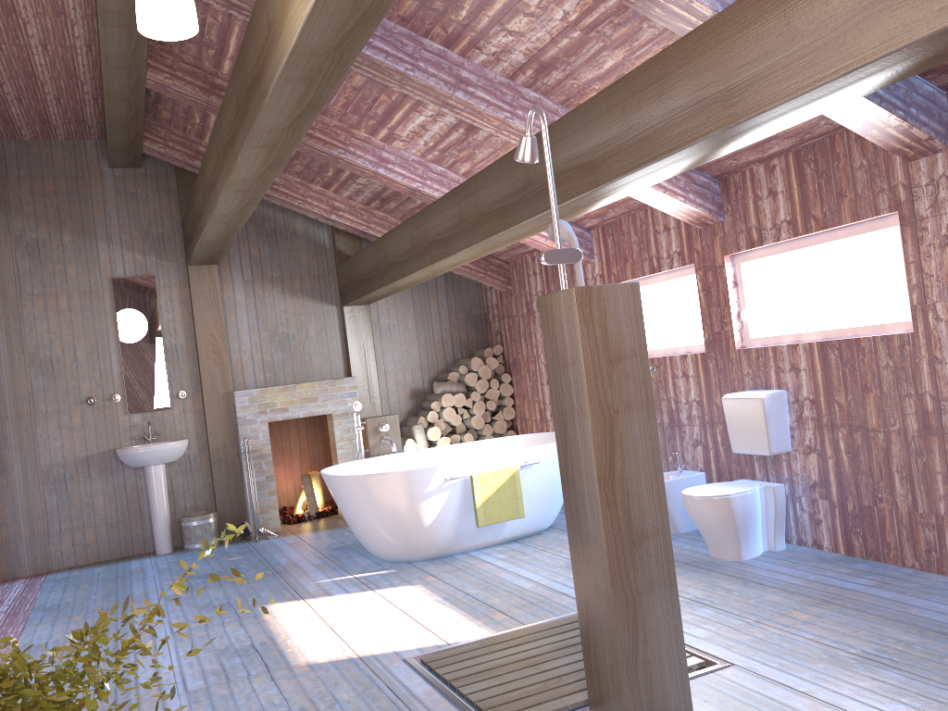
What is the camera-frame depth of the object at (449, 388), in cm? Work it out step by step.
Edges: (432, 387), (466, 388)
True size across the line of sight ≈ 32.5 cm
Apparent size = √((466 − 432)² + (388 − 387)²) = 34 px
Focal length ≈ 820 px
Depth = focal length × true size / apparent size = 820 × 32.5 / 34 = 783.8 cm
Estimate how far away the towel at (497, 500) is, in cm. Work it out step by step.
Edges: (495, 469), (501, 522)
True size across the line of sight ≈ 35.6 cm
Apparent size = √((501 − 495)² + (522 − 469)²) = 53 px
Depth = focal length × true size / apparent size = 820 × 35.6 / 53 = 550.8 cm
